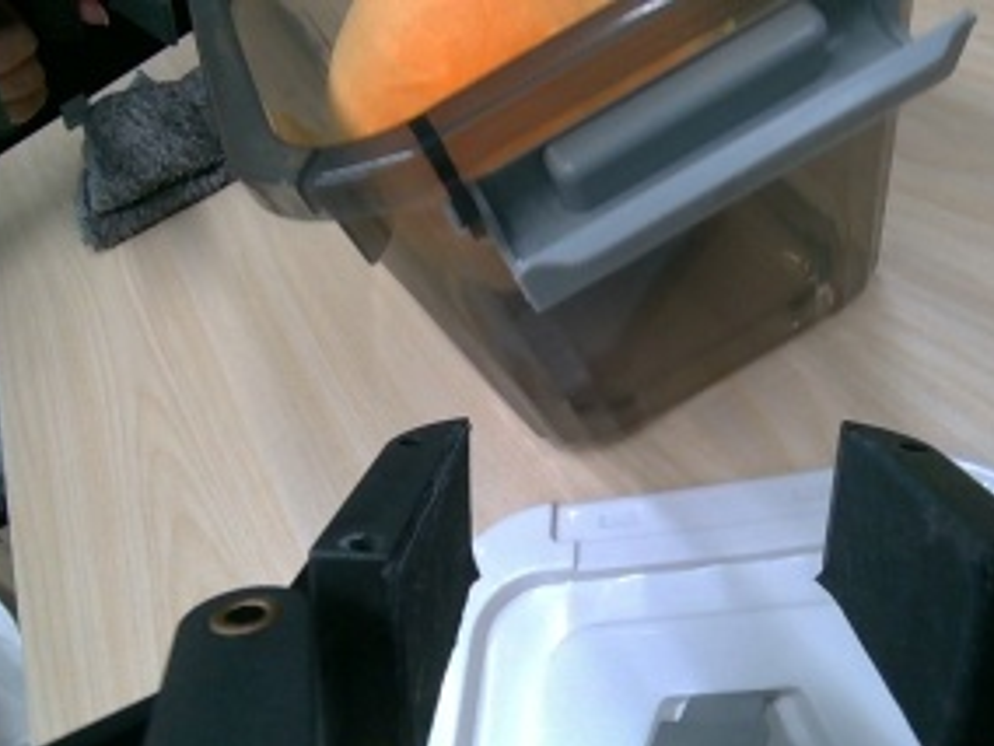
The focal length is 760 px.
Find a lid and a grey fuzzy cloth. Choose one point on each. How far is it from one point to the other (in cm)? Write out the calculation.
Lid: at (656, 649), depth ~ 19.6 cm
Grey fuzzy cloth: at (152, 145), depth ~ 39.6 cm
Gap in the image plane ~ 31.7 cm
Depth gap = 39.6 - 19.6 = 20.0 cm
Total distance = sqrt(gap in the image plane**2 + depth gap**2) = sqrt(31.7**2 + 20.0**2) = 37.5 cm
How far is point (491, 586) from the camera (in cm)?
20.9
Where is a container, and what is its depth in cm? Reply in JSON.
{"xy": [617, 204], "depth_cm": 14.0}
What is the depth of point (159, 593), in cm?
26.6
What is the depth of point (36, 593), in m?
0.29
